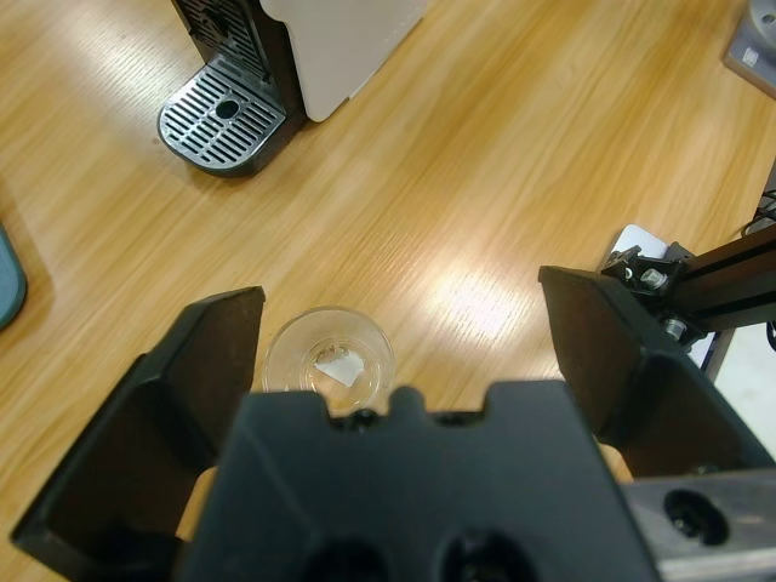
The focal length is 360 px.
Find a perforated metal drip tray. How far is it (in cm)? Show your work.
Pixel: (216, 121)
Edge pixels: (172, 96), (260, 149)
Span in the image = √((260 − 172)² + (149 − 96)²) = 103 px
Actual span ≈ 8.4 cm
Distance from the camera = focal length × actual span ÷ span in the image = 360 × 8.4 ÷ 103 = 29.4 cm
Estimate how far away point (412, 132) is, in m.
0.327
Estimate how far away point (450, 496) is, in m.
0.045
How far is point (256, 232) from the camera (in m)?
0.295
